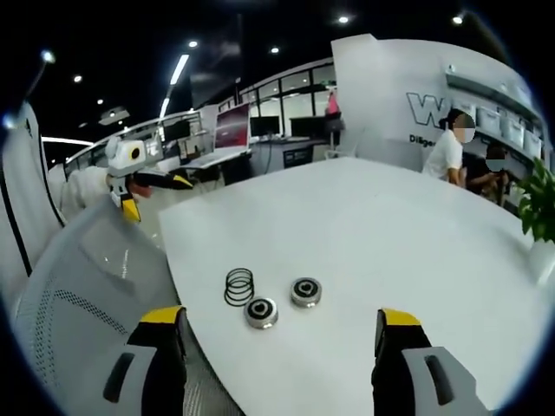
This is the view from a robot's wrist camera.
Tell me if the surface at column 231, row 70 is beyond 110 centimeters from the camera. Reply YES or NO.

NO

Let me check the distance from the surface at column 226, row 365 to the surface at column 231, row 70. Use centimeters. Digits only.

84.7

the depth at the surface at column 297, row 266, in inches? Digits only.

11.6

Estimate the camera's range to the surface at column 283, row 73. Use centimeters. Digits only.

291.0

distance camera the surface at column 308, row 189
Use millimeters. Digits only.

608

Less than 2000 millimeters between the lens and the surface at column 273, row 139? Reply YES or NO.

NO

